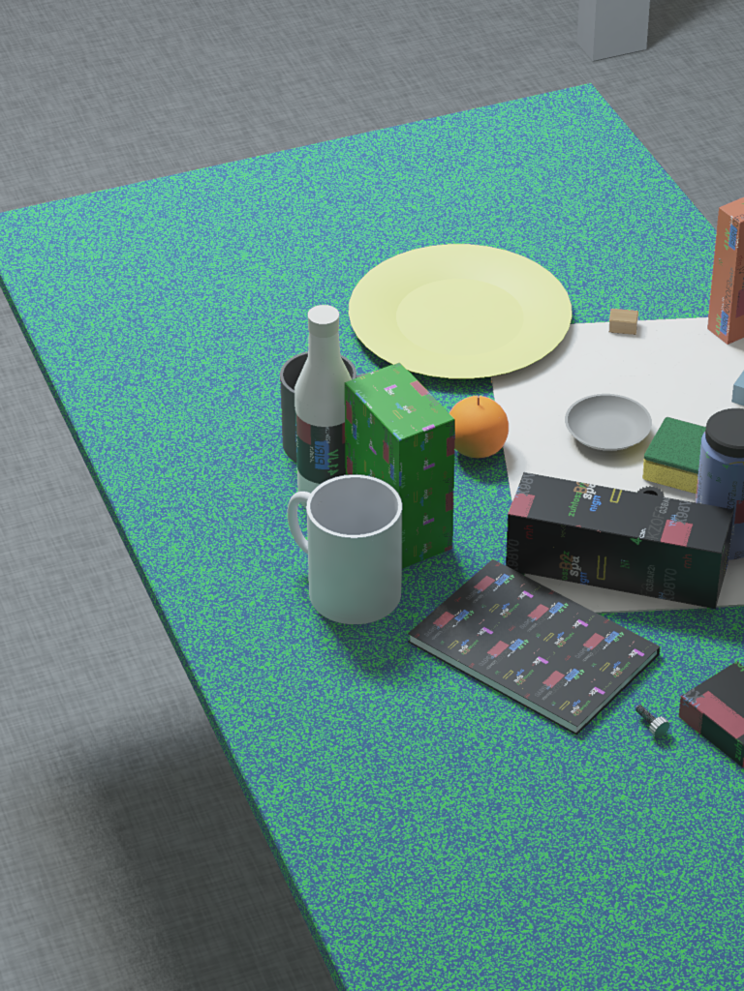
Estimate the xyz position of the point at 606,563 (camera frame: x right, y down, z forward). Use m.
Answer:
(0.229, 0.066, 2.578)

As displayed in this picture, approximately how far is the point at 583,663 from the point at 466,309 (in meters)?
0.574

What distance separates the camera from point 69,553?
3.724m

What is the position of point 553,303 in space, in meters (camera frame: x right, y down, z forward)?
(0.201, -0.213, 2.934)

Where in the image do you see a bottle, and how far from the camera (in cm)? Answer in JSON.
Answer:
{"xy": [321, 404], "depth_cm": 259.8}

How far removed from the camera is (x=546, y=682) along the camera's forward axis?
97.99 inches

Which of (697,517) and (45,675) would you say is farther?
(45,675)

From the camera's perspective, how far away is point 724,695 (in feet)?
8.042

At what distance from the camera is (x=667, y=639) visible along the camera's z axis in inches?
100.38

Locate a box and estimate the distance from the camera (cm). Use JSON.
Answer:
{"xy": [619, 539], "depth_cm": 255.3}

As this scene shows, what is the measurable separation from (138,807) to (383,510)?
0.926 meters

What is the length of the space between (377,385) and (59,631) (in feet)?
3.773

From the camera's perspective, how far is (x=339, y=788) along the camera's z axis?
7.890 ft

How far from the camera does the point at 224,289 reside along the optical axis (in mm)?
2980

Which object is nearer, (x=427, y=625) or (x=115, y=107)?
(x=427, y=625)

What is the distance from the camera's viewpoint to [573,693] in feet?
8.131

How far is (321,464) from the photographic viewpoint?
2647mm

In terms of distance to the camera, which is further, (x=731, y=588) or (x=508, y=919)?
(x=731, y=588)

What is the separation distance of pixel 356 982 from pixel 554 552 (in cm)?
53.5
